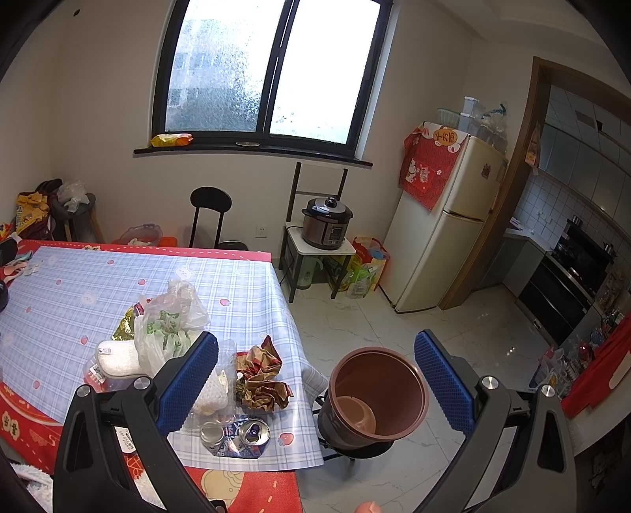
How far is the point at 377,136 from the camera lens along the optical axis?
150.3 centimetres

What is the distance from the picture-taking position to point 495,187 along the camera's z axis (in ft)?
4.127

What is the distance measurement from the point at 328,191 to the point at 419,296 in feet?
3.376

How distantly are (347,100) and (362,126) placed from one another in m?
0.222

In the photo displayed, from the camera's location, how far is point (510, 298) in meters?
2.299

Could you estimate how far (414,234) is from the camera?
1.572m

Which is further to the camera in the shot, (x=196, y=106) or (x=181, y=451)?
(x=196, y=106)

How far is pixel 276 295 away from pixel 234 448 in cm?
40.0

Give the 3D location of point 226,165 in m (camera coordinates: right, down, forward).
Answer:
(-0.531, -0.592, 1.329)

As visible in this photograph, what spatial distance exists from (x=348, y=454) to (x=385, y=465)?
0.536 meters

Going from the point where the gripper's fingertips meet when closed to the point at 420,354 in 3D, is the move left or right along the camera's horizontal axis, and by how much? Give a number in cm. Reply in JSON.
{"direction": "right", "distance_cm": 5.1}

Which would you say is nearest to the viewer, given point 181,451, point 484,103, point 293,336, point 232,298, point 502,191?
point 181,451

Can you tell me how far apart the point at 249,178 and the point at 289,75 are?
0.738 metres

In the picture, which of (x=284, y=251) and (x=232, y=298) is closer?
(x=232, y=298)

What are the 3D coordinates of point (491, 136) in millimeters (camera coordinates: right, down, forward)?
(1131, -803, 1086)

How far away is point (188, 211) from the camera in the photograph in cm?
140.0

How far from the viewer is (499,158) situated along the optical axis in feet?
3.658

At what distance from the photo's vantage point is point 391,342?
60.31 inches

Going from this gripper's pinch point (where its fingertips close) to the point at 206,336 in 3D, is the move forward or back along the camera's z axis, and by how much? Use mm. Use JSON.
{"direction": "back", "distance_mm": 24}

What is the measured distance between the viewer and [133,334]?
1.378 feet

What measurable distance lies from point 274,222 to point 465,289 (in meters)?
1.727

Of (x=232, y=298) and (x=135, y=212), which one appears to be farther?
(x=135, y=212)

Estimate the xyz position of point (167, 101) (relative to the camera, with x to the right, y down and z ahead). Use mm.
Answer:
(-893, -981, 1030)

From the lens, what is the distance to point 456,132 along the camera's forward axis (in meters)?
1.117

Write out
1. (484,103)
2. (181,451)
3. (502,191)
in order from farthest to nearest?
1. (502,191)
2. (484,103)
3. (181,451)

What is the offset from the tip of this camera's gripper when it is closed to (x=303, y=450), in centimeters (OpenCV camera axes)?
(-1.9, 28.2, 19.3)

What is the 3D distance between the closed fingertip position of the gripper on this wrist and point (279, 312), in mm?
464
